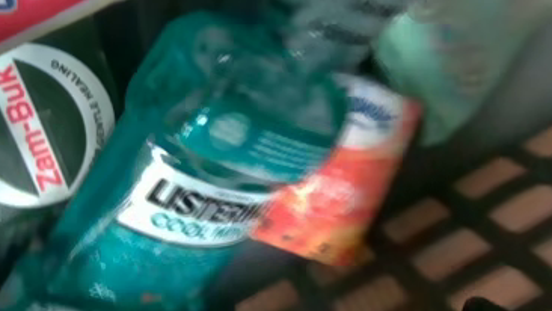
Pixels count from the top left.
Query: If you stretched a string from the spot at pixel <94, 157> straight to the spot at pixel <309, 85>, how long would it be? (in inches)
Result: 3.0 inches
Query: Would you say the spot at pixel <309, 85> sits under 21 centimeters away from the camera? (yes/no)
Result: Yes
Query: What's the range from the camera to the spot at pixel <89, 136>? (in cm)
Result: 15.8 centimeters
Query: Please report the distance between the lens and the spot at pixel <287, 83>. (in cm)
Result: 13.9 centimeters
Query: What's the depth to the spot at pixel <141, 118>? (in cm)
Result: 14.0 centimeters
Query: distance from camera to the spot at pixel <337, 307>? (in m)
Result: 0.199 meters
